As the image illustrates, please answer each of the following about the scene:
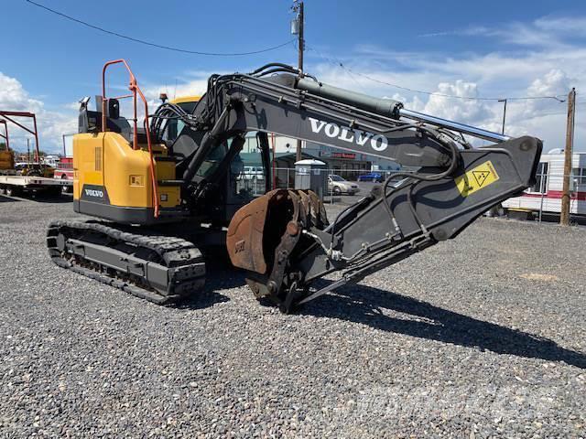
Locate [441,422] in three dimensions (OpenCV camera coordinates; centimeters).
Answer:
(113, 155, 349)

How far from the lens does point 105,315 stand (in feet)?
18.2

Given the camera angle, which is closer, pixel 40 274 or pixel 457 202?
pixel 457 202

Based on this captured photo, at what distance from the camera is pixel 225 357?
448cm

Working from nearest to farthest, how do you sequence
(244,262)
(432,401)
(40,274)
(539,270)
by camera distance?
(432,401), (244,262), (40,274), (539,270)

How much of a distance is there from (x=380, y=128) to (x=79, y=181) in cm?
511

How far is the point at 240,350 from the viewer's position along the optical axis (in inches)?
182

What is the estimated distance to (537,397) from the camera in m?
3.87

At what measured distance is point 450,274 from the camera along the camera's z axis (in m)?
8.38

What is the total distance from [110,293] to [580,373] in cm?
572

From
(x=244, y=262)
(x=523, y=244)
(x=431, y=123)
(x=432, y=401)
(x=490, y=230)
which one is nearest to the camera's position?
(x=432, y=401)

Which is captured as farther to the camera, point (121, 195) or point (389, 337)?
point (121, 195)

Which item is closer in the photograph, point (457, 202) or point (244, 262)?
point (457, 202)

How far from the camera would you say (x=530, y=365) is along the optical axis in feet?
14.7

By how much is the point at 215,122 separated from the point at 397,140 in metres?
2.77

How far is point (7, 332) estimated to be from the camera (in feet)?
16.3

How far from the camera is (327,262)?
17.2ft

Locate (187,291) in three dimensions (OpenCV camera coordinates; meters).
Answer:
(-1.36, 0.92, 5.89)

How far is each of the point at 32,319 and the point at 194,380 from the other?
255 centimetres

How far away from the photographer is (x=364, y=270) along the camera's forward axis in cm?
498

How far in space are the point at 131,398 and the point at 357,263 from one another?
2.67 meters

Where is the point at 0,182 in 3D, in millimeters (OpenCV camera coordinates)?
(-13255, -1680, 20734)

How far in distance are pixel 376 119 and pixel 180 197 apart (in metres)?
3.29
